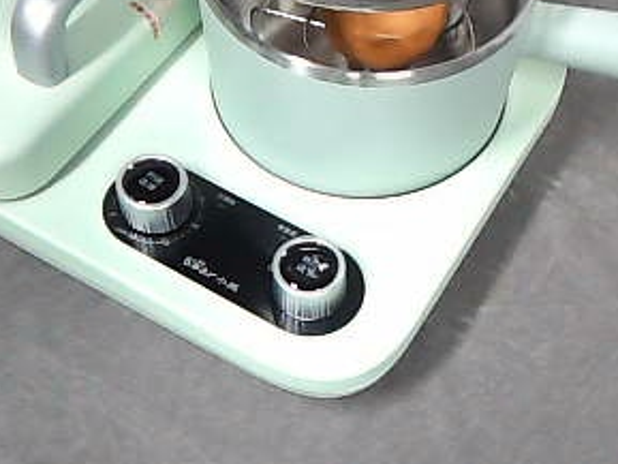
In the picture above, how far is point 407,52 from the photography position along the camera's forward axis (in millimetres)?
452

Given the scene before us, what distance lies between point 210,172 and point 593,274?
0.684 feet

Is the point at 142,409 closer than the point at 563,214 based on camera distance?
Yes

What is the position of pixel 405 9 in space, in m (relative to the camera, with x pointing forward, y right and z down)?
(0.426, 0.042, -0.097)

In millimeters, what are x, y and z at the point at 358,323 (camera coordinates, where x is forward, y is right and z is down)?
(428, 22, 41)

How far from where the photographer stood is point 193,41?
52.0cm

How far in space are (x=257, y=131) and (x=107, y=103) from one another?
79 mm

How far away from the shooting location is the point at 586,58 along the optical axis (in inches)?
17.59

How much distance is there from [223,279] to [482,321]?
0.462 ft

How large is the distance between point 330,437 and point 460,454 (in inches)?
2.47

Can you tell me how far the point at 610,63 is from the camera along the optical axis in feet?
1.456

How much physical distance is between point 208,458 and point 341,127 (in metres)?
0.166

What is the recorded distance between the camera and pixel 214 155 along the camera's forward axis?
48.0 cm

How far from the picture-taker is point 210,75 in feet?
1.588

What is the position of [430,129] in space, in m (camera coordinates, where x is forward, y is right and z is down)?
(0.432, 0.054, -0.046)

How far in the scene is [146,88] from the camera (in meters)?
0.502

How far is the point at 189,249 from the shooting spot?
1.466ft

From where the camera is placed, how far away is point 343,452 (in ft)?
1.480

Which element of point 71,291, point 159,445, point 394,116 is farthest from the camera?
point 71,291

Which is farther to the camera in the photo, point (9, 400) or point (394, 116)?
point (9, 400)

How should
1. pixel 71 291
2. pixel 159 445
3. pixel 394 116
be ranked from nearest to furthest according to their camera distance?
pixel 394 116 < pixel 159 445 < pixel 71 291

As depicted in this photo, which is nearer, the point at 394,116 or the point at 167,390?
the point at 394,116

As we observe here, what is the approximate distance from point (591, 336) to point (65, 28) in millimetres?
296
